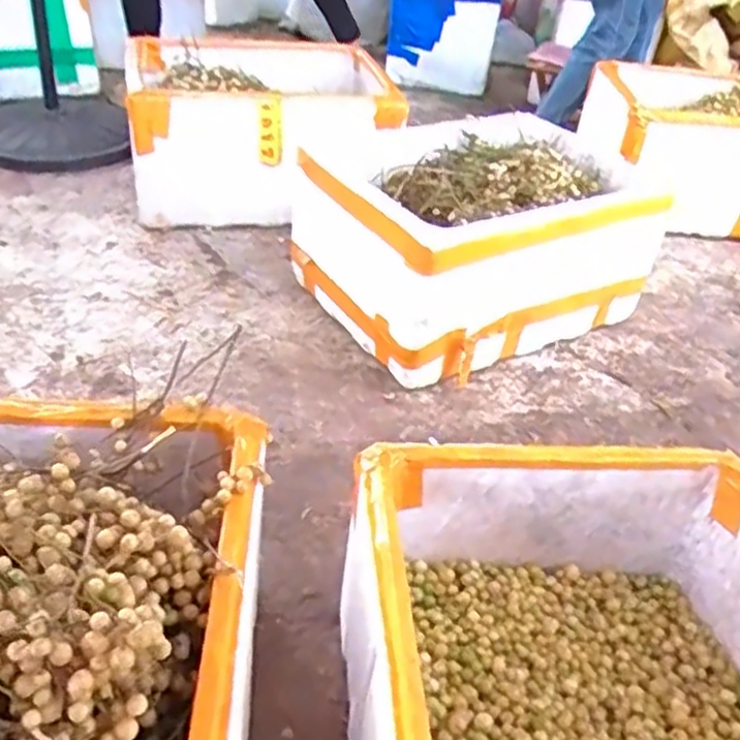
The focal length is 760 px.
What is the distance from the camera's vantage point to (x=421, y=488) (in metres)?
0.802

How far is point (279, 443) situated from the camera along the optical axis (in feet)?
3.663

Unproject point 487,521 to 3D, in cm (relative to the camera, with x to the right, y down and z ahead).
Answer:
(13.1, 16.9, 84.8)

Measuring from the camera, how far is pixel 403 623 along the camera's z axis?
0.620 m

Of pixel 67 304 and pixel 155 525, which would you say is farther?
pixel 67 304

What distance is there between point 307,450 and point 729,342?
0.874 meters

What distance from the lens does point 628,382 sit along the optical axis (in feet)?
4.463

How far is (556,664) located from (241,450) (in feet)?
1.288

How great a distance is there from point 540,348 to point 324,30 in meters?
1.808

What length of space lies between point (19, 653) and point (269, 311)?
970 mm

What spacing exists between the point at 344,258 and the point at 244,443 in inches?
24.79

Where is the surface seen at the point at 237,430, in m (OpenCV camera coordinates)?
(-0.136, 0.062, 0.778)

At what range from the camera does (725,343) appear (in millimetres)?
1471

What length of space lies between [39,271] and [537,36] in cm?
198.8

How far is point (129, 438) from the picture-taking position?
0.759 meters

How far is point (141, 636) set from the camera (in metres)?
0.501

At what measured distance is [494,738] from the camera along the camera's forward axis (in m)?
0.690

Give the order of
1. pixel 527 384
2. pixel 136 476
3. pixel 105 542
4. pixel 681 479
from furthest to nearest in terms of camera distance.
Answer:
pixel 527 384 → pixel 681 479 → pixel 136 476 → pixel 105 542

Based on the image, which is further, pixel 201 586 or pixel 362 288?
pixel 362 288

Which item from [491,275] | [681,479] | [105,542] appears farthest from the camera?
[491,275]

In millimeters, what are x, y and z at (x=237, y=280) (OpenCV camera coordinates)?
(-257, -173, 1469)

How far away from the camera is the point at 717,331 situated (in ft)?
4.917
